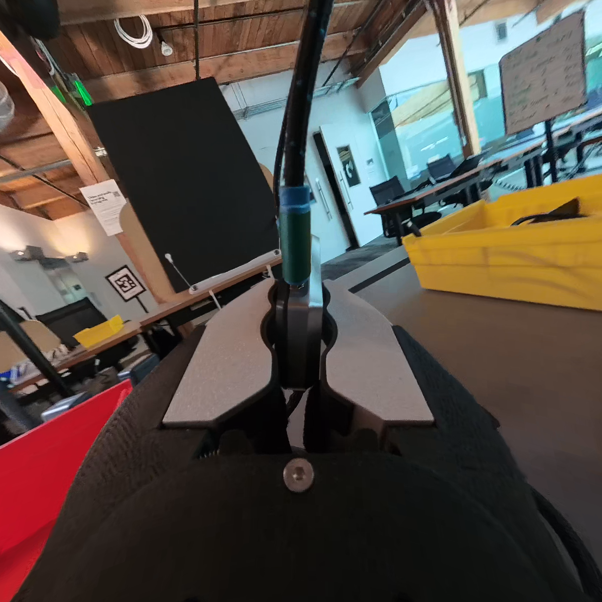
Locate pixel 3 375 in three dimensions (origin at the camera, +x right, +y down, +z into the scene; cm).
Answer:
(-173.5, 43.6, 147.2)

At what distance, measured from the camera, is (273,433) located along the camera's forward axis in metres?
0.142

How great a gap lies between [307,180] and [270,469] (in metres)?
5.439

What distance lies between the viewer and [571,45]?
0.948 m

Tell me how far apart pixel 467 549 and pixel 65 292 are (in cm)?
653.1

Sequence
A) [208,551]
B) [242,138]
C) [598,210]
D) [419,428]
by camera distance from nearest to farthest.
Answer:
[208,551] < [419,428] < [598,210] < [242,138]

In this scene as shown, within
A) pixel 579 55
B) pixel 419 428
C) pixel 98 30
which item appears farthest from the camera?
pixel 98 30

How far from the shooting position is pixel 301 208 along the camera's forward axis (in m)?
0.082

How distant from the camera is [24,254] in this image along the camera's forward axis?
151.49 inches

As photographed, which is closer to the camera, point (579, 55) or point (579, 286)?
point (579, 286)

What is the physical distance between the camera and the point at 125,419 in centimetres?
6.3

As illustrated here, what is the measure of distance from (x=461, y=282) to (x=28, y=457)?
59.0 centimetres

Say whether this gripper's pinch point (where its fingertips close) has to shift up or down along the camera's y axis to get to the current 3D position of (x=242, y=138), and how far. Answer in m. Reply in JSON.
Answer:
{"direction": "up", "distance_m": 0.370}

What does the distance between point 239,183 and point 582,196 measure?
23.59 inches

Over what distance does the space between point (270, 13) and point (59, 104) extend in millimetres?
2853

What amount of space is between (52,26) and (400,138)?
5.041 metres

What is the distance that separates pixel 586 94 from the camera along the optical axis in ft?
3.166

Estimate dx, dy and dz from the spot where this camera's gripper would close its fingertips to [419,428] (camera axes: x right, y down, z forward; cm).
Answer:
(2.9, 4.1, -8.2)

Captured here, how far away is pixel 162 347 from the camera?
202.7cm

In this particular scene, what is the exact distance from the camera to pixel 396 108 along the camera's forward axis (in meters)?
4.836

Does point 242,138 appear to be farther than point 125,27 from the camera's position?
No

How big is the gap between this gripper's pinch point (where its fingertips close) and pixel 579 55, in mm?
1595

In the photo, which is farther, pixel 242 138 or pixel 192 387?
pixel 242 138

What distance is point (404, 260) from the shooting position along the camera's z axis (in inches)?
27.39

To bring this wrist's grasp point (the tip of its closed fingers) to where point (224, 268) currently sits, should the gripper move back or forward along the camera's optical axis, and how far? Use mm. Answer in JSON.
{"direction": "forward", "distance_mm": 405}

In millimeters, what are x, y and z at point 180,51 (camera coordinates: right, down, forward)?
(-1553, -3210, 3246)

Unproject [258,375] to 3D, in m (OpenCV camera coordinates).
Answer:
(-0.013, 0.022, 0.075)
